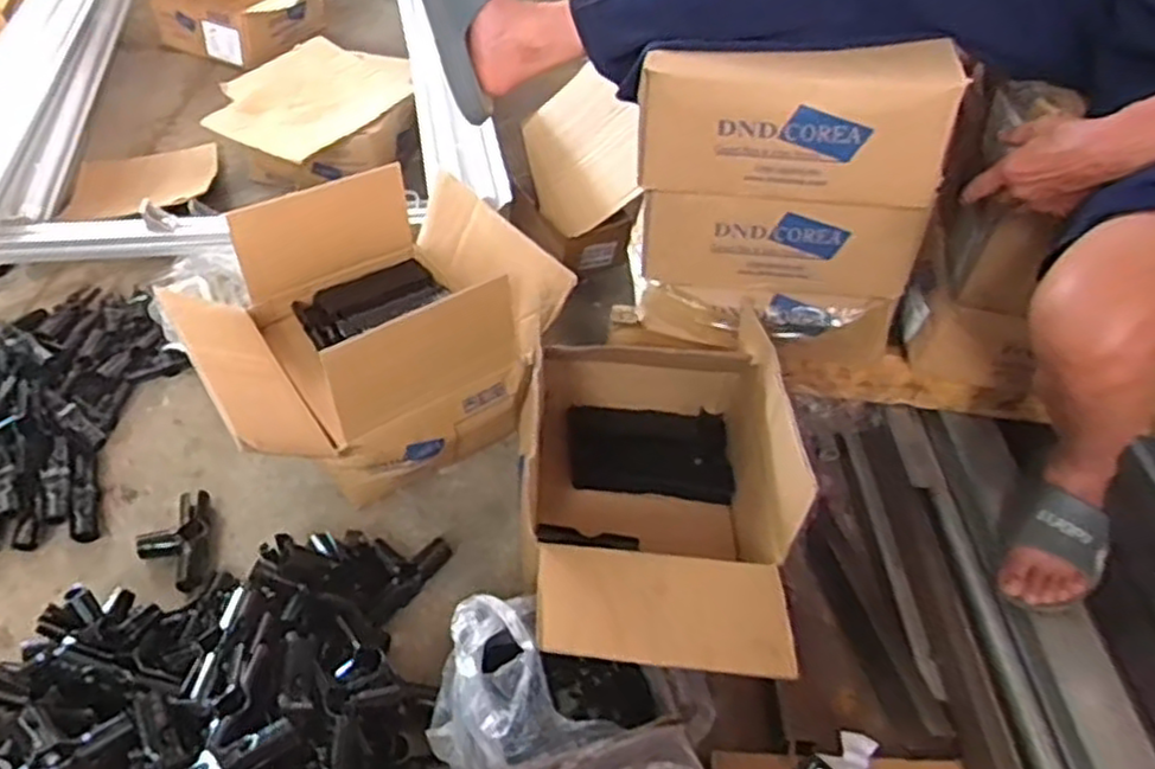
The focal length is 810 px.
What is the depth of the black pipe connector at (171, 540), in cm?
100.5
